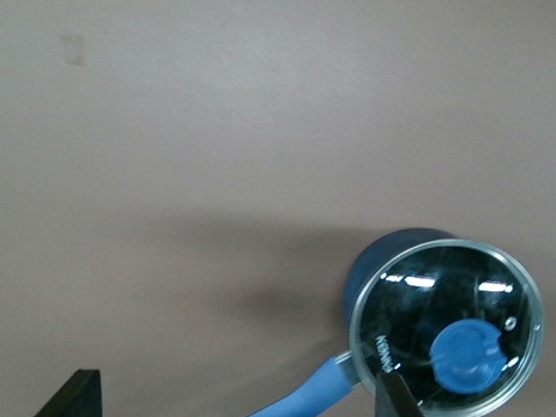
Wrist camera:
To reach the blue knob, does the blue handle need to go left or right, judging by the image?

right

Would a 30 cm advance of the gripper push its fingertips past the spot where they're even with the blue knob? Reply YES or NO.

YES

